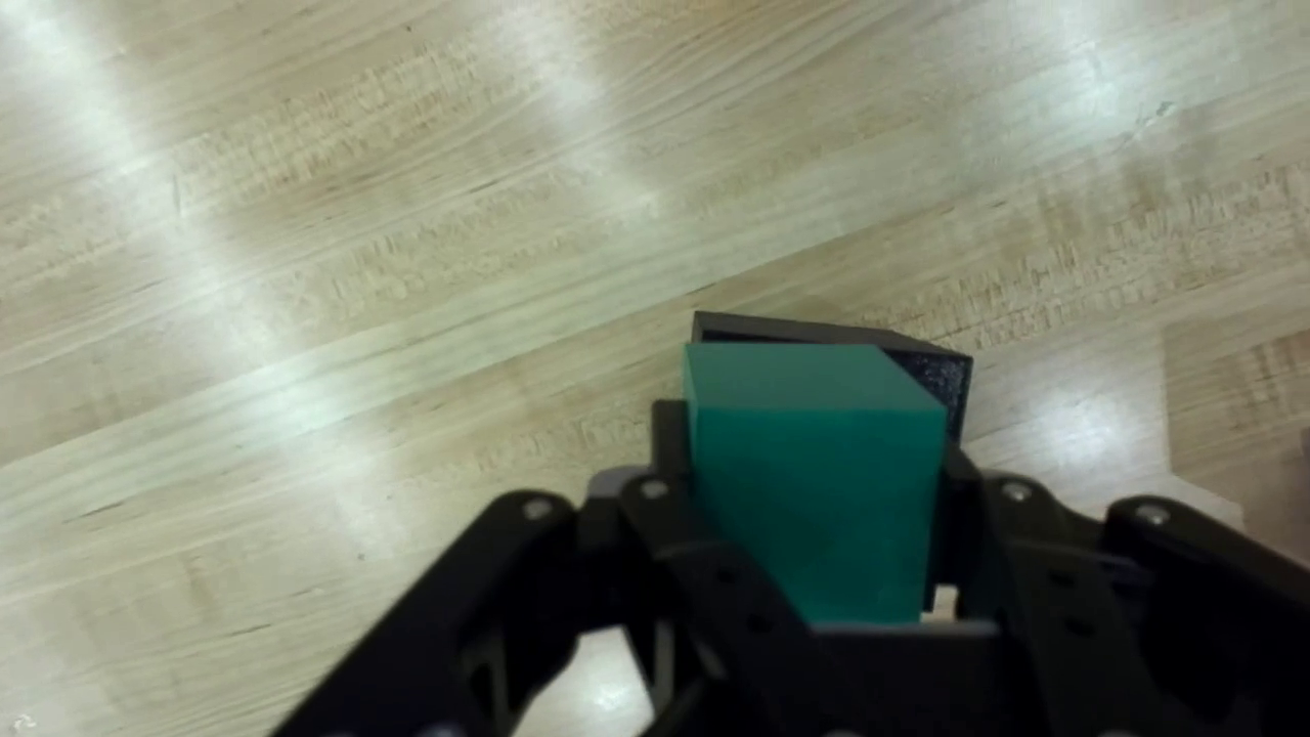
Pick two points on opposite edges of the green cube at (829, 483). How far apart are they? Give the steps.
Real size ~ 4.4 cm
Edge pixels: (696, 482), (938, 485)
Apparent size = sqrt((938 - 696)**2 + (485 - 482)**2) = 242 px
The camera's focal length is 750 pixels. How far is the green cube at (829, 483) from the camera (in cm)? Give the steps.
Depth = focal length * real size / apparent size = 750 * 4.4 / 242 = 13.6 cm
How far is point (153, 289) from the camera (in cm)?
25.8
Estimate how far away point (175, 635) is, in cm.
27.8
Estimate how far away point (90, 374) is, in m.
0.264
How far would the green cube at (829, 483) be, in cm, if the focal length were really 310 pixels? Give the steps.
Depth = focal length * real size / apparent size = 310 * 4.4 / 242 = 5.6 cm
